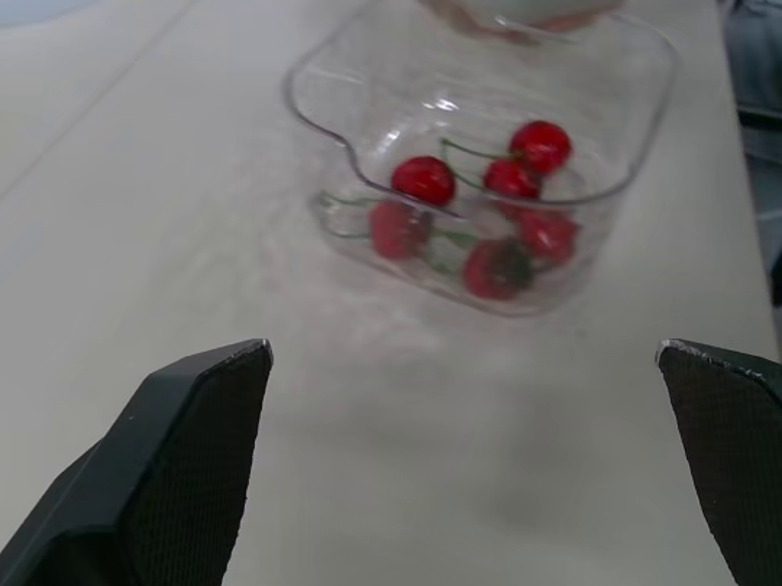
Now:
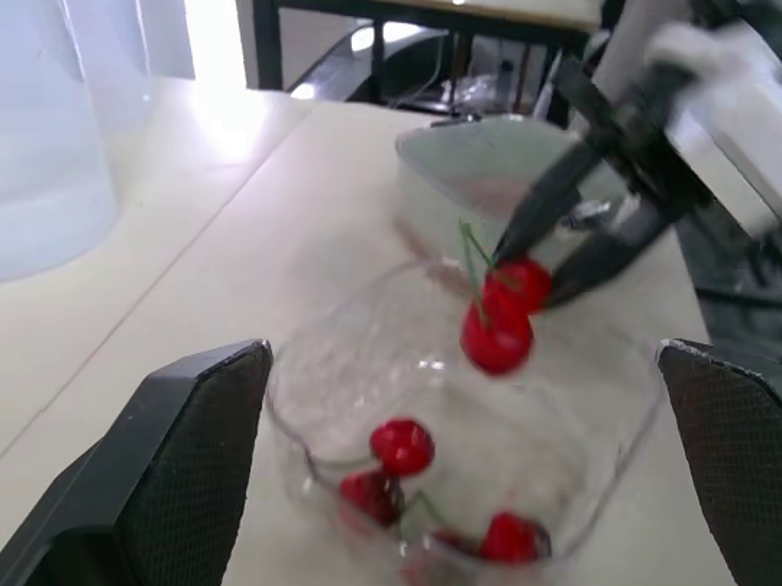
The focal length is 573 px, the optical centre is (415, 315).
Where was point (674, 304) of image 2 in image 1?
[693, 50]
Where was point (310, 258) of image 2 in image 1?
[317, 10]
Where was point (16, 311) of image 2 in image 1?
[35, 56]
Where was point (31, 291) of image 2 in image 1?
[47, 40]
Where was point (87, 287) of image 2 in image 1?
[100, 37]
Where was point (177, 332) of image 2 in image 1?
[187, 71]
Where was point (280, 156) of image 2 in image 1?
out of view
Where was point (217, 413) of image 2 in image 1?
on the gripper
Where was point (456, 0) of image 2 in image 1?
out of view
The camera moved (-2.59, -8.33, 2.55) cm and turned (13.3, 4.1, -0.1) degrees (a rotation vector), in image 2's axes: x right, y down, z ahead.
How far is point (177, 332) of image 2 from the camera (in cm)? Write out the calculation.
Same point in image 1: (187, 71)
Lens distortion: small
Corrected for the turn = (187, 71) rotated by (-13.3, -4.1, 0.1) degrees = (156, 211)
Shift in y = 211 - 332 = -121 px
Pixels from centre = 211 - 315 = -104 px
Depth = (focal length · move down - pixels from centre · move ahead) / shift = (573 · (-8.33) - (-104) · 2.55) / (-121) = (-4773.09 - (-265.2)) / (-121) = -4507.89 / (-121) = 37.3 cm
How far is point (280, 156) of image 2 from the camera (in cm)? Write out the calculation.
Same point in image 1: out of view, so can't triangulate
Estimated depth ≈ 56.9 cm
